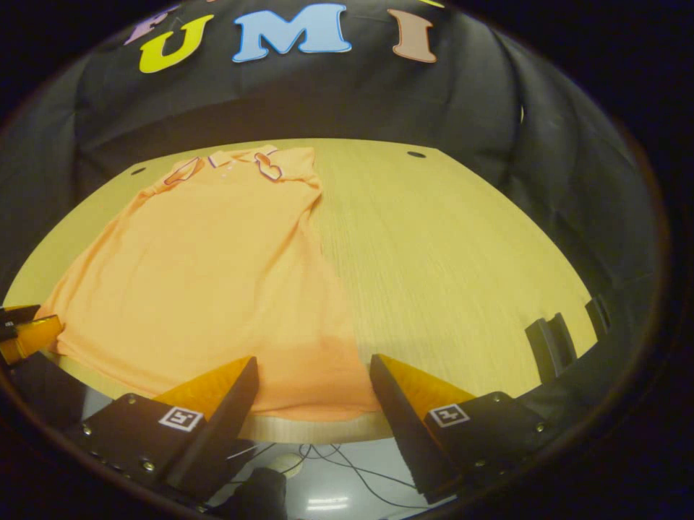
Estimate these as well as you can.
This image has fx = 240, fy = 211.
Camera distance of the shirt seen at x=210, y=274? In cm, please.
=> 19.9
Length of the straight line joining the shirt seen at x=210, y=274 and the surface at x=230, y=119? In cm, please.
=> 63.6
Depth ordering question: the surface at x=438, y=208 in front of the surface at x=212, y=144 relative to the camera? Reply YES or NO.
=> YES
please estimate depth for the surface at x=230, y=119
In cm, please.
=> 51.5
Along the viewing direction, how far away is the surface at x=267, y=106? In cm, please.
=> 51.1
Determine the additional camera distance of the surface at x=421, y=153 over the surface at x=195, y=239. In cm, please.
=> 36.5
